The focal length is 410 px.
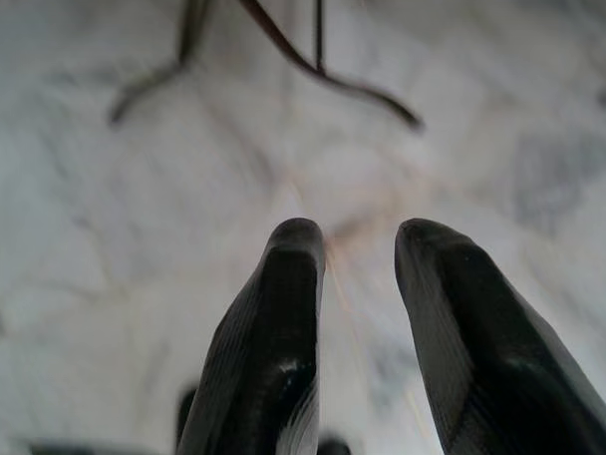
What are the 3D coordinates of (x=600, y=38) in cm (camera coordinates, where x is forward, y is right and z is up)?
(86.6, 64.4, 40.9)

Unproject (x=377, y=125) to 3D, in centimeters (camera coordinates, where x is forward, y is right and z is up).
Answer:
(83.7, 15.4, 21.4)

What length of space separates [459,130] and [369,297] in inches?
15.86

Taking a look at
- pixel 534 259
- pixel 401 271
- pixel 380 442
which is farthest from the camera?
pixel 534 259

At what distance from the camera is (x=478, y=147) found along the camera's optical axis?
814 mm

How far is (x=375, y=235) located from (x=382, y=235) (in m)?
0.01

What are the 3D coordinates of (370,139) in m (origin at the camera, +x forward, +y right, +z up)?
(0.829, 0.138, 0.183)

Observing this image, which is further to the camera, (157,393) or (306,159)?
(306,159)

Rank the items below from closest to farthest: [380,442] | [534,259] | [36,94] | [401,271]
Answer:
[401,271]
[380,442]
[534,259]
[36,94]

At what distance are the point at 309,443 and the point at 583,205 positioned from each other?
90.0 cm

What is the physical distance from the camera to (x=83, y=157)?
0.85m

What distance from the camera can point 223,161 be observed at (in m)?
0.83

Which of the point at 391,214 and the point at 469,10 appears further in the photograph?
the point at 469,10

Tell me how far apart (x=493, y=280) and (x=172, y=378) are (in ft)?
2.32

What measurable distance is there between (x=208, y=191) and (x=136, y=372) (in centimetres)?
36.2

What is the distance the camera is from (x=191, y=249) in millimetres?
789

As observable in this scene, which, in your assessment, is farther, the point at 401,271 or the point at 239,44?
the point at 239,44

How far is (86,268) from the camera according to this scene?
31.50 inches

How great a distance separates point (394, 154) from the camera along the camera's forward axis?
818mm

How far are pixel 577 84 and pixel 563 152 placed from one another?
0.16m

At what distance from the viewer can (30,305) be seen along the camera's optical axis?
79.3 cm

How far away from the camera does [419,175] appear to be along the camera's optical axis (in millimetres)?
804

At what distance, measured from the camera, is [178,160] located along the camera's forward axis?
0.84m
